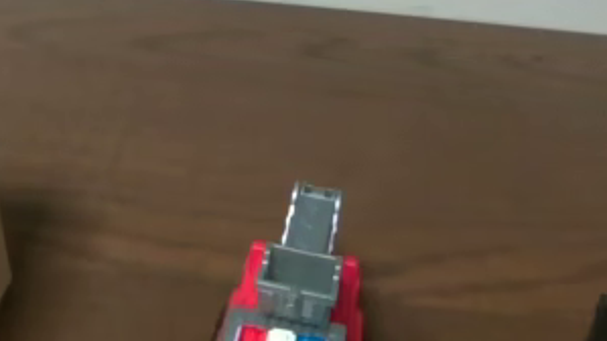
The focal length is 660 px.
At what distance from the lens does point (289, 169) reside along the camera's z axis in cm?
40.8

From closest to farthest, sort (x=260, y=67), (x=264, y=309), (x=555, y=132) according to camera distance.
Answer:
(x=264, y=309) → (x=555, y=132) → (x=260, y=67)

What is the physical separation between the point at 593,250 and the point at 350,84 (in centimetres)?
20.5

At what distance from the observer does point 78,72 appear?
474 millimetres

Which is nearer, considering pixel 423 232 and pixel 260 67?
pixel 423 232

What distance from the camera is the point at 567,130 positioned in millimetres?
472

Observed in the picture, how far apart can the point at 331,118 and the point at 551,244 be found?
161 mm

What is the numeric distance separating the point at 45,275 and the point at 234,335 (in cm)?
14.6

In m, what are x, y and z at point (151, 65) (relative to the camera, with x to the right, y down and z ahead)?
(-0.116, -0.080, 0.493)

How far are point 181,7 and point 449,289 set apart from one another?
36.3 cm

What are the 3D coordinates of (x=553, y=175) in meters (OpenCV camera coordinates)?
(0.158, 0.002, 0.428)

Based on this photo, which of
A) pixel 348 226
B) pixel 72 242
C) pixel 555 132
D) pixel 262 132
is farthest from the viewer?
pixel 555 132

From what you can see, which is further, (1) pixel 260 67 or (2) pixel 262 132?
(1) pixel 260 67

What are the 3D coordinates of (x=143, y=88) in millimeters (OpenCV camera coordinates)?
(-115, -59, 465)

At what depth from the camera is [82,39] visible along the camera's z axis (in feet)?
1.687

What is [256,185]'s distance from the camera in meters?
0.392

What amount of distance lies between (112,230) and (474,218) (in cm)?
20.2

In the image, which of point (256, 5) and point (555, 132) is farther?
point (256, 5)

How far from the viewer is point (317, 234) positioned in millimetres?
243

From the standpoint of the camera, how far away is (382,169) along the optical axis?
1.368 feet

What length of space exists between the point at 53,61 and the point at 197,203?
0.637 ft

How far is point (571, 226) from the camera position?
1.278ft

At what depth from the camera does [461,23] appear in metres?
0.605
